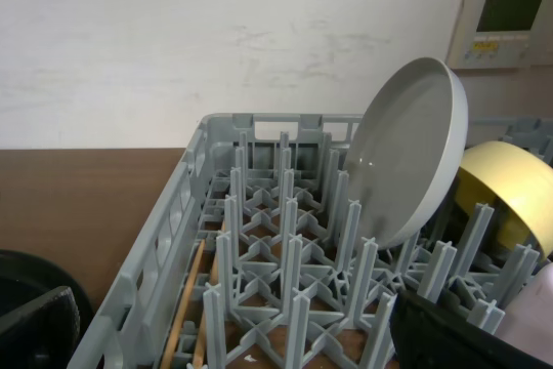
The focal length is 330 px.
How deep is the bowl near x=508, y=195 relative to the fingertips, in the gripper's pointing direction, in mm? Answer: 162
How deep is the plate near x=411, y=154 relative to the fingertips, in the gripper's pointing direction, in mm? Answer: 225
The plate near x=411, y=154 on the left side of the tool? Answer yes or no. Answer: no
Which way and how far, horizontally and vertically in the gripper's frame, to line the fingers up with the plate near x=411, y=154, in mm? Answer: right: 167, then down: 33
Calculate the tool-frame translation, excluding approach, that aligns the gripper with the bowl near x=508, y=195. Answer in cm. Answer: right: 21.7, then down: 4.5
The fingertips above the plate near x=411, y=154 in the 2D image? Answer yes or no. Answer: no
